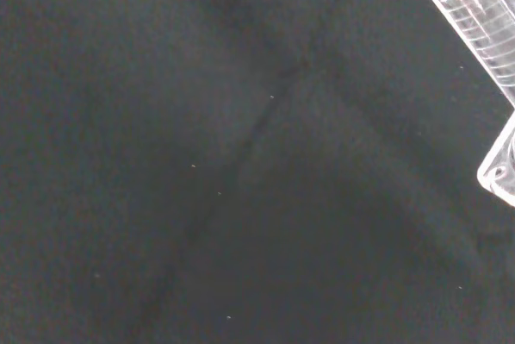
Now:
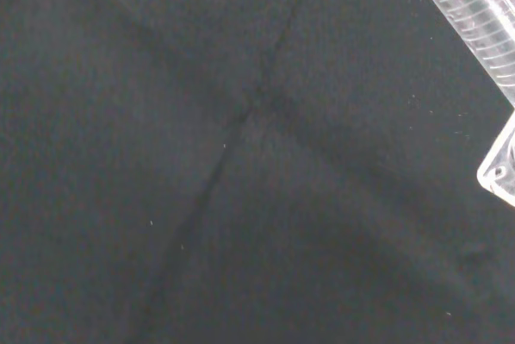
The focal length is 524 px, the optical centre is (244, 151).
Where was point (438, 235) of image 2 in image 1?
[463, 211]
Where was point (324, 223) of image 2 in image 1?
[357, 186]
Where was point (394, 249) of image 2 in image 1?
[419, 219]
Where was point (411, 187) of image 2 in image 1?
[444, 160]
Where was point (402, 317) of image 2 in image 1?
[416, 285]
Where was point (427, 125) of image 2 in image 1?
[470, 100]
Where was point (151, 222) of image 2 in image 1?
[194, 164]
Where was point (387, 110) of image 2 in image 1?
[434, 80]
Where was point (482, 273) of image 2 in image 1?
[497, 253]
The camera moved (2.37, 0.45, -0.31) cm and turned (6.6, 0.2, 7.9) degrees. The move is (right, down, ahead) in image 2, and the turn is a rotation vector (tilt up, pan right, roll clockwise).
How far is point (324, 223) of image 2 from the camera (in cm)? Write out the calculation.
Match in image 1: (357, 186)
Lens distortion: small
With the camera's turn undone = (357, 186) rotated by (-6.6, -0.2, -7.9) degrees = (364, 231)
Shift in x = 364 - 324 = 40 px
Pixels from centre = 364 - 244 = 120 px
Depth = (focal length * move right - pixels from centre * move ahead) / shift = (524 * 2.37 - 120 * (-0.31)) / 40 = (1241.88 - (-37.2)) / 40 = 1279.08 / 40 = 32.0 cm
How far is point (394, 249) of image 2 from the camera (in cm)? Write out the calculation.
Match in image 1: (419, 219)
Lens distortion: small
With the camera's turn undone = (419, 219) rotated by (-6.6, -0.2, -7.9) degrees = (432, 256)
Shift in x = 432 - 394 = 38 px
Pixels from centre = 432 - 244 = 188 px
Depth = (focal length * move right - pixels from centre * move ahead) / shift = (524 * 2.37 - 188 * (-0.31)) / 38 = (1241.88 - (-58.28)) / 38 = 1300.16 / 38 = 34.2 cm
